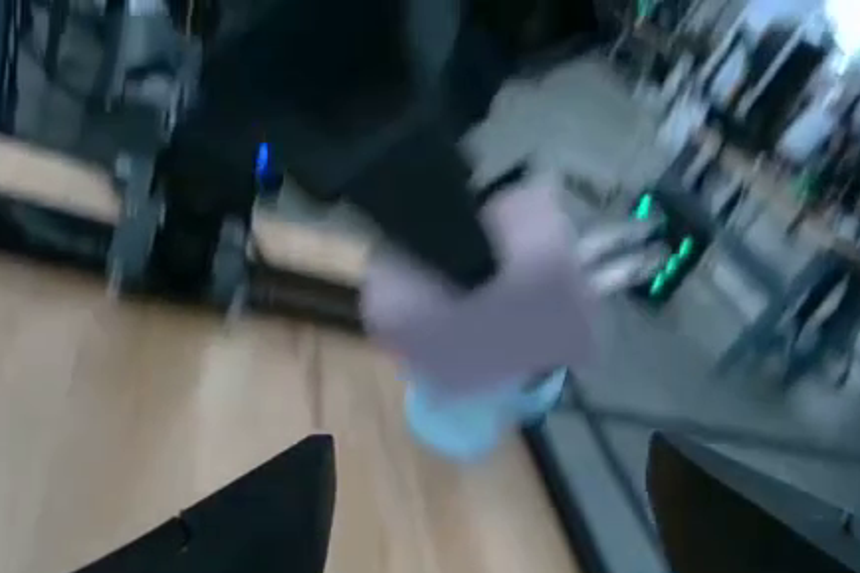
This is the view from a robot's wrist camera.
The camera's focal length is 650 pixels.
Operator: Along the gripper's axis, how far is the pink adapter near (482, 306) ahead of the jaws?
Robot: 27 mm
